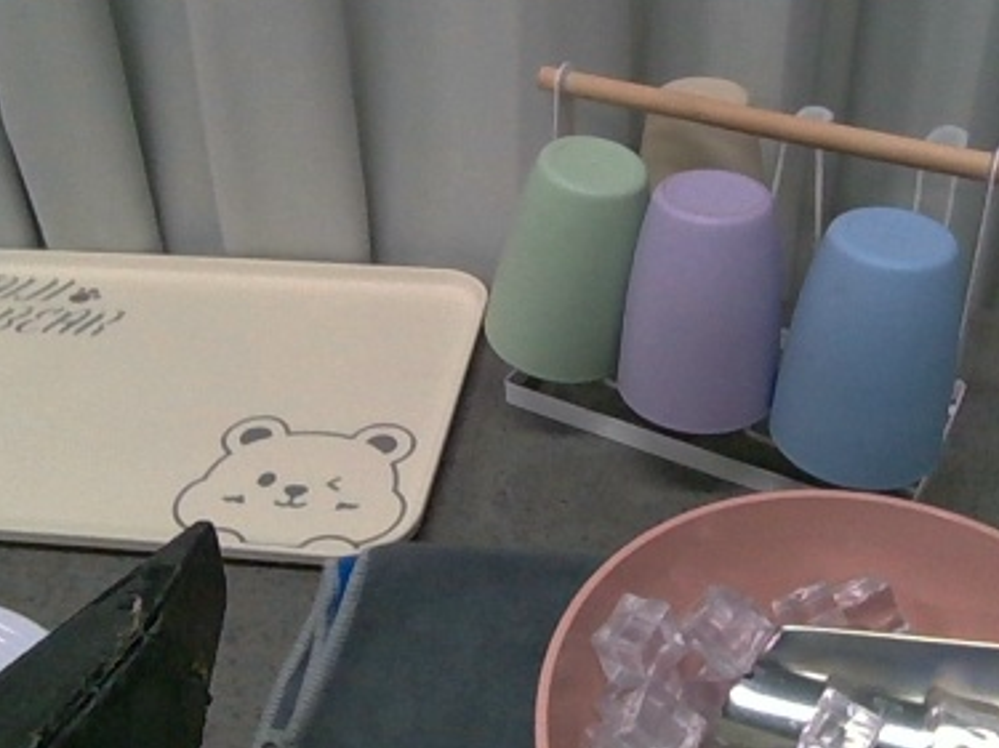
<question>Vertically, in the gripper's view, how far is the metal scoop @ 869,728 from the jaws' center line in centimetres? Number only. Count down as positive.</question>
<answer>+19.9</answer>
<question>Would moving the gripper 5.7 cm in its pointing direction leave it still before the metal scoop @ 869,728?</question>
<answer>Yes</answer>
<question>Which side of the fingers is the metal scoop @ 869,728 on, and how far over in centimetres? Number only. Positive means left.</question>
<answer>-8.8</answer>
